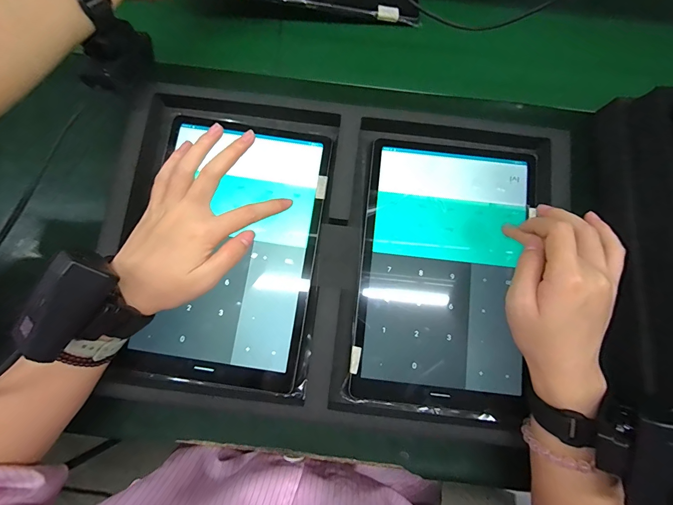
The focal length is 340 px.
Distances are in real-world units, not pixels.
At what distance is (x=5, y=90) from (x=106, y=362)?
0.693 feet

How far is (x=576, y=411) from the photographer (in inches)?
9.78

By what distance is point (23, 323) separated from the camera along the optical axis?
0.211 metres

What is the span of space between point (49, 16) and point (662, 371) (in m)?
0.565

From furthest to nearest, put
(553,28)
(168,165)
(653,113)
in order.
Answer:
(553,28) > (653,113) > (168,165)

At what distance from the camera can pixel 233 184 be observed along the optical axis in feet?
1.103

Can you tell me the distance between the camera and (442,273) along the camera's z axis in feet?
1.097

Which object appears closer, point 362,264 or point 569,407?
point 569,407

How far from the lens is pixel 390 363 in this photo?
32.0cm

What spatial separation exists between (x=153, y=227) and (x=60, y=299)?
8.5 cm

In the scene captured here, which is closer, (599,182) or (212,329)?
(212,329)

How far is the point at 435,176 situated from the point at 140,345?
326 millimetres

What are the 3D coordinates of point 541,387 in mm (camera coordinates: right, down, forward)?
(152, 100, 259)

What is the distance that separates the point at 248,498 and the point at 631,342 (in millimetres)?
359

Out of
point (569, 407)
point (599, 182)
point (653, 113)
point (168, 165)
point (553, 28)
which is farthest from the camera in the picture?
point (553, 28)

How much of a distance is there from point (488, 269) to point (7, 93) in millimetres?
414

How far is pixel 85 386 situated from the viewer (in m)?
0.276

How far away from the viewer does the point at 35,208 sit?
0.356m

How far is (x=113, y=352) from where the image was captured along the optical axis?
0.271m

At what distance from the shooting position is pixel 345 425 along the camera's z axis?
0.304m

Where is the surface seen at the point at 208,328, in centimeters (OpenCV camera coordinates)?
(-12.0, 7.1, 32.2)

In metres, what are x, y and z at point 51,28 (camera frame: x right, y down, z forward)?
(-0.213, -0.168, 0.254)

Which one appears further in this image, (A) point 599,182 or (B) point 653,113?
(A) point 599,182
